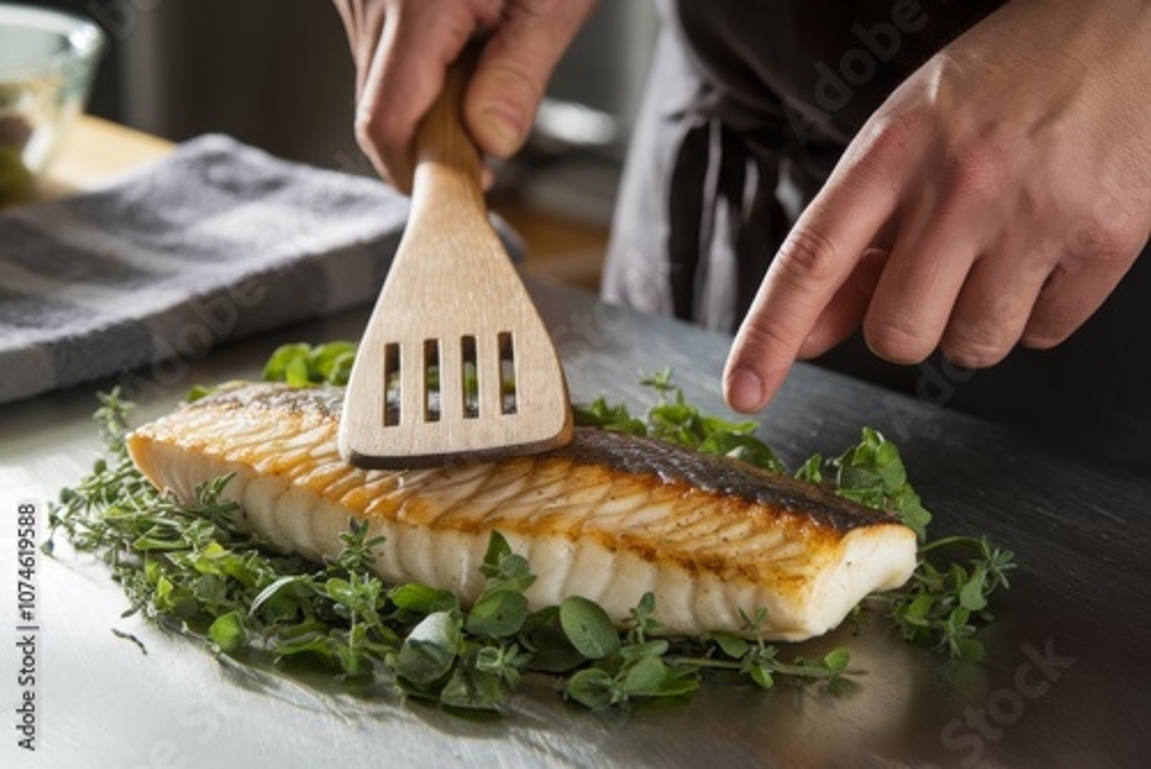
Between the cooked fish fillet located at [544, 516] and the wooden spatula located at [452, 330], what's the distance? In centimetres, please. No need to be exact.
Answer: It's about 8 cm.
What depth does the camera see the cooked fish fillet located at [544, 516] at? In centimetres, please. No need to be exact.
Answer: 82 cm from the camera.
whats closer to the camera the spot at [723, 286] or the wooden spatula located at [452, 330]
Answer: The wooden spatula located at [452, 330] is nearer.
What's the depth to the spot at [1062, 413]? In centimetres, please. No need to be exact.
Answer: Around 109 cm.
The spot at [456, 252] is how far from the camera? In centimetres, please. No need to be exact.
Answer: The camera is 90 cm from the spot at [456, 252].
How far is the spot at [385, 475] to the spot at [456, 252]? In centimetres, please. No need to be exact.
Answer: Approximately 9 cm.
